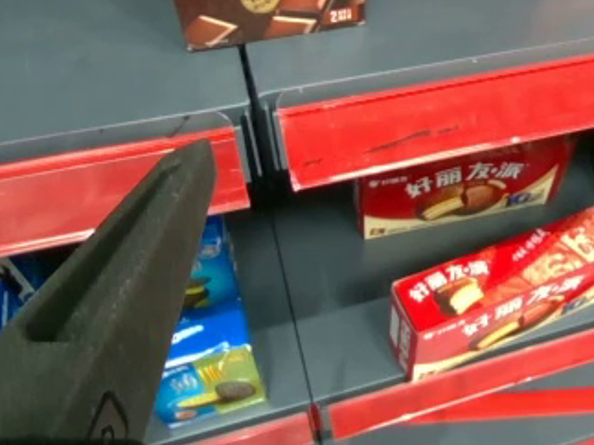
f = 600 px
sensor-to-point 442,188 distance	65 centimetres
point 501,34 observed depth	28 centimetres
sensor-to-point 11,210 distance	26 centimetres
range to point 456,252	67 centimetres
